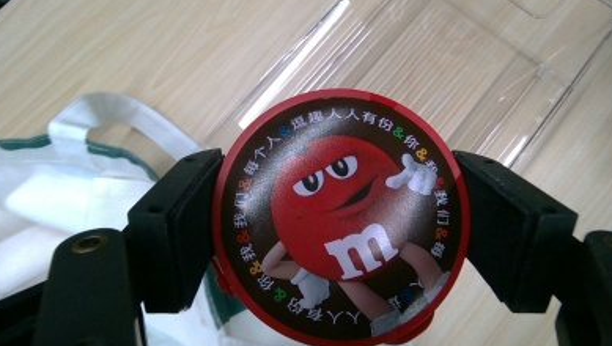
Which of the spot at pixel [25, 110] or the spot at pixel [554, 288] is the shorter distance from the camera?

spot at pixel [554, 288]

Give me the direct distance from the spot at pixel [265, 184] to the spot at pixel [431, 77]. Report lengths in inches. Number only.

10.4

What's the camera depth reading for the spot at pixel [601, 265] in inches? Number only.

2.4

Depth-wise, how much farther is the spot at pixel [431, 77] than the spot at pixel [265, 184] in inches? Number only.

8.5

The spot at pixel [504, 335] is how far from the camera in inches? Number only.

10.3

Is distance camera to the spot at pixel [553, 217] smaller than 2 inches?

No

